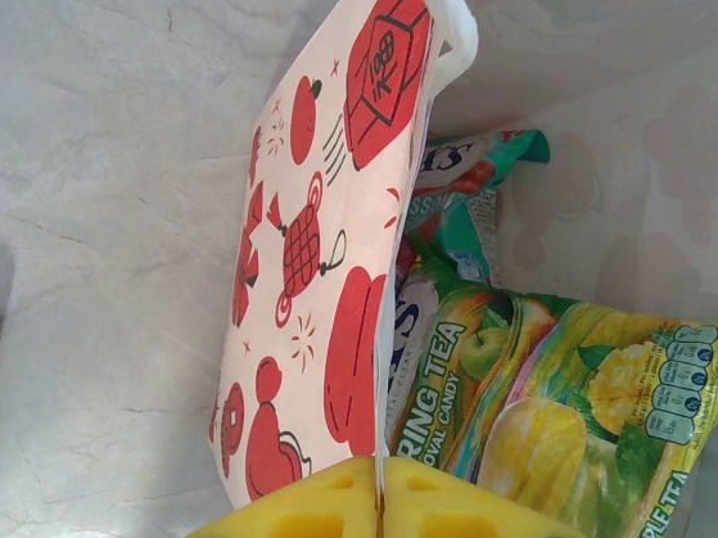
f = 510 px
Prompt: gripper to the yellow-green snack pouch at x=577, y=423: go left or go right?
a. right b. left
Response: a. right

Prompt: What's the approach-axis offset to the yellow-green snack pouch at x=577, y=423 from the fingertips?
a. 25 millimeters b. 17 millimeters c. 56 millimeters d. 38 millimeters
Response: c. 56 millimeters

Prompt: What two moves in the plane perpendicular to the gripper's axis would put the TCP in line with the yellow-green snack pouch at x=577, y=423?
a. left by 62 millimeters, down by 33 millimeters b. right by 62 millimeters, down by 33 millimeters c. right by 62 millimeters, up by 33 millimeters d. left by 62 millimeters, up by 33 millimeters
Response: b. right by 62 millimeters, down by 33 millimeters

